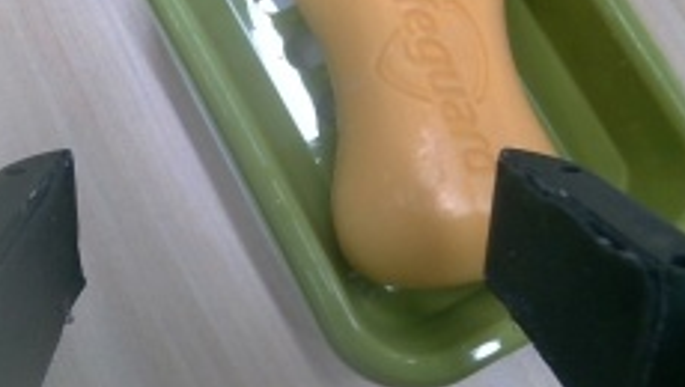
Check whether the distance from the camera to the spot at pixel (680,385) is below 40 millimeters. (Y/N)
N

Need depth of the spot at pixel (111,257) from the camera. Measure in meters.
0.164 meters

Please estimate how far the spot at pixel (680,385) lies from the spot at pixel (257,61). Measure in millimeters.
119 millimeters

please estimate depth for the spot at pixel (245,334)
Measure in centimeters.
16.7 centimeters

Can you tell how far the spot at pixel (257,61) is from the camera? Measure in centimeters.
16.5 centimeters

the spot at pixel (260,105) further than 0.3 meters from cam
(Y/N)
N

